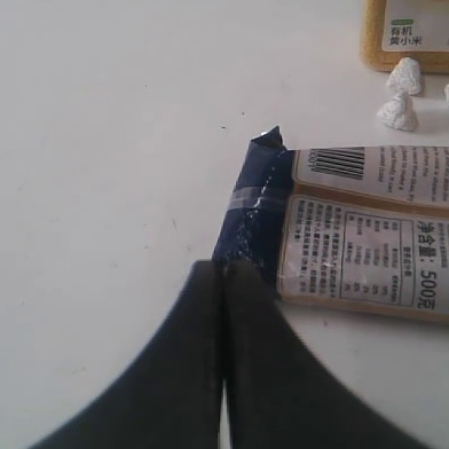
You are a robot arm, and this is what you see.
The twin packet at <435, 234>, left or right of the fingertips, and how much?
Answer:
Right by 8.2cm.
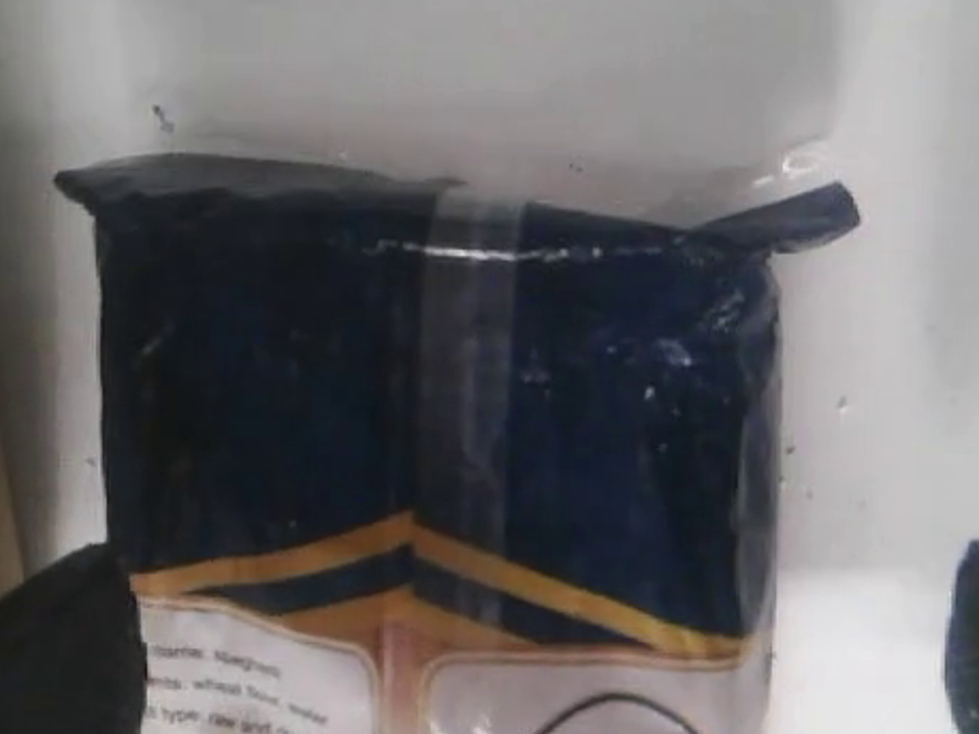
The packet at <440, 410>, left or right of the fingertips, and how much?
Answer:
Left by 1.1cm.
